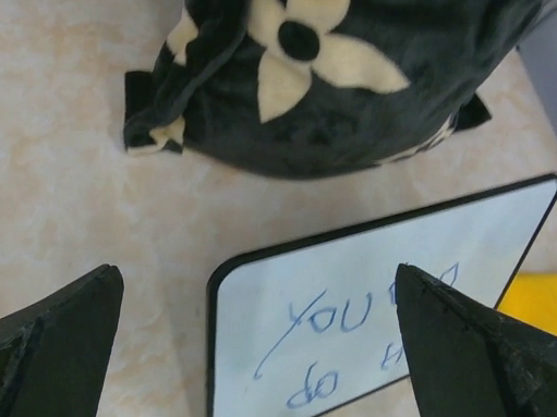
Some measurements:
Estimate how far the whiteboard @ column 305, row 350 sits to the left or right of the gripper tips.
About 3 centimeters right, I think.
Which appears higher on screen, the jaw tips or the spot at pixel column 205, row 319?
In the picture, the jaw tips appear higher than the spot at pixel column 205, row 319.
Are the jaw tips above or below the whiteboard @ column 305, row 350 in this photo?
In the photo, the jaw tips are above the whiteboard @ column 305, row 350.
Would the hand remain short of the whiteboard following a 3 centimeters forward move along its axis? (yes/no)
Yes
